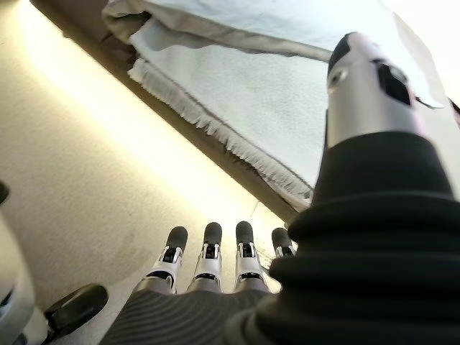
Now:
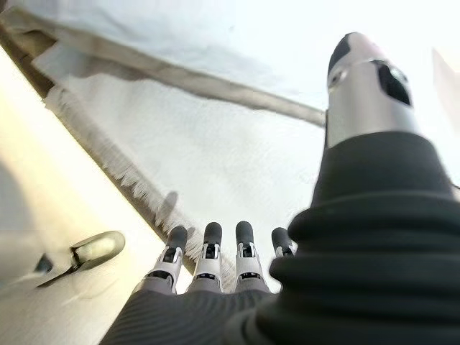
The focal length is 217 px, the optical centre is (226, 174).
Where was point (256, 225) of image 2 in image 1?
[301, 138]
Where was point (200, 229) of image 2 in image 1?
[263, 146]
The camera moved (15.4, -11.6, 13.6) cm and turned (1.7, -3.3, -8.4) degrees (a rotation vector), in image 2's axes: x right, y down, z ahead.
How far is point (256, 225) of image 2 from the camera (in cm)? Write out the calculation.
Same point in image 1: (301, 138)
Lens distortion: small
Corrected for the turn = (301, 138) rotated by (-1.7, 3.3, 8.4) degrees = (319, 156)
Disparity in y = 156 − 225 = -69 px
Pixels from centre = 156 − 174 = -18 px
Depth = (focal length × move down − pixels from centre × move ahead) ÷ disparity = (217 × (-11.6) − (-18) × 13.6) ÷ (-69) = (-2517.2 − (-244.8)) ÷ (-69) = -2272.4 ÷ (-69) = 32.9 cm
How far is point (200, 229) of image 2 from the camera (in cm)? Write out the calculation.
Same point in image 1: (263, 146)
Lens distortion: small
Corrected for the turn = (263, 146) rotated by (-1.7, 3.3, 8.4) degrees = (279, 159)
Disparity in x = 279 − 200 = 79 px
Pixels from centre = 279 − 226 = 53 px
Depth = (focal length × move right − pixels from centre × move ahead) ÷ disparity = (217 × 15.4 − 53 × 13.6) ÷ 79 = (3341.8 − 720.8) ÷ 79 = 2621 ÷ 79 = 33.2 cm
